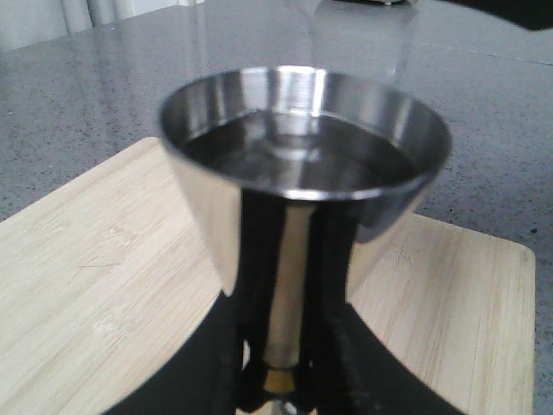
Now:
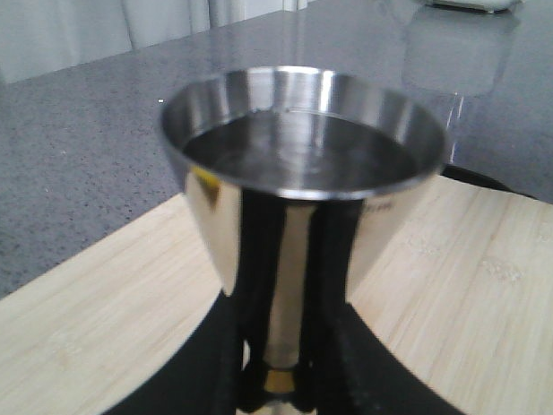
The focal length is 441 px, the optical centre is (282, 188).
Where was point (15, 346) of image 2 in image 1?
out of view
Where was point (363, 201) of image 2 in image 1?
moved
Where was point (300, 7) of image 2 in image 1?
[197, 1]
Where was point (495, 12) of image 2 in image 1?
[392, 4]
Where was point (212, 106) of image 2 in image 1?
moved
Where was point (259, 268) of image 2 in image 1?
on the gripper
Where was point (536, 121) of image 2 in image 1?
hidden
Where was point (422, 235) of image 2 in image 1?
hidden
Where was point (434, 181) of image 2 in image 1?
hidden
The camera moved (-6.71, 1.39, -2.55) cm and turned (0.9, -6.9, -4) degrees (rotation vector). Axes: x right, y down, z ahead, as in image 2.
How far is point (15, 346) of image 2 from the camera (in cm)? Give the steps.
Same point in image 1: out of view, so can't triangulate
Depth by eye ≈ 18.8 cm
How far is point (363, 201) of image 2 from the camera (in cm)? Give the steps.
Same point in image 1: it moved, so can't triangulate
Depth by eye ≈ 5.8 cm
